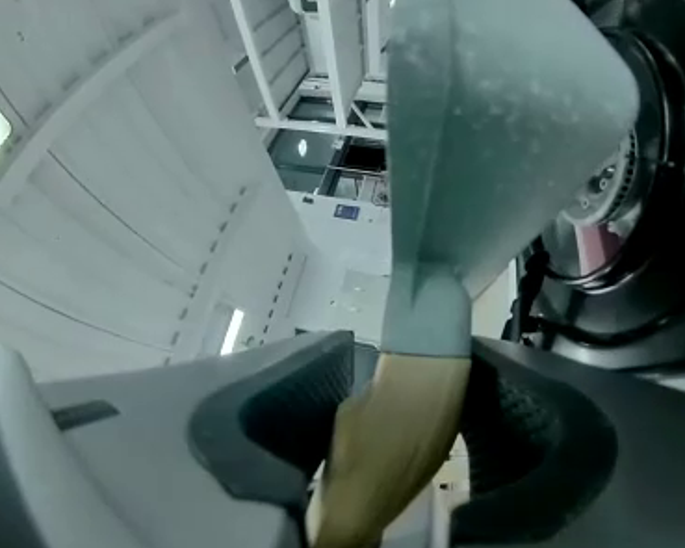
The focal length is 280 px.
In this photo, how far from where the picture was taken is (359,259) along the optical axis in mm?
4619

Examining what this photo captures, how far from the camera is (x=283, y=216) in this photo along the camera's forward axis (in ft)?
12.99

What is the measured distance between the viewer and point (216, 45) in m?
1.83

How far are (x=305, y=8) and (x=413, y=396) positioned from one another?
1.51 meters

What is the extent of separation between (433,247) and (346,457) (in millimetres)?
64

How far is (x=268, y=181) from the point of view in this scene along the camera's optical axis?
11.043 feet

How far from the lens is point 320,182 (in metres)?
5.09

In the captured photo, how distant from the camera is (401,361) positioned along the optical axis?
7.4cm

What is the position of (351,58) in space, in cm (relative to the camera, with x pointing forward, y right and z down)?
(127.3, -0.1, -117.3)

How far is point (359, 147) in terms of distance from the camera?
15.926ft

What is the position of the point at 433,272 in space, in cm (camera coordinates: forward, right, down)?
(7.5, 2.5, 0.0)

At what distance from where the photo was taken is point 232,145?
2.65 meters

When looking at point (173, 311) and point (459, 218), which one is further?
point (173, 311)

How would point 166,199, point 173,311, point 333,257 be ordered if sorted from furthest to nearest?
point 333,257 > point 173,311 > point 166,199

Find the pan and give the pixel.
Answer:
[483,99]

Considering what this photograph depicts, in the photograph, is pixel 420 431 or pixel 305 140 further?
pixel 305 140

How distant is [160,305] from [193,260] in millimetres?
517
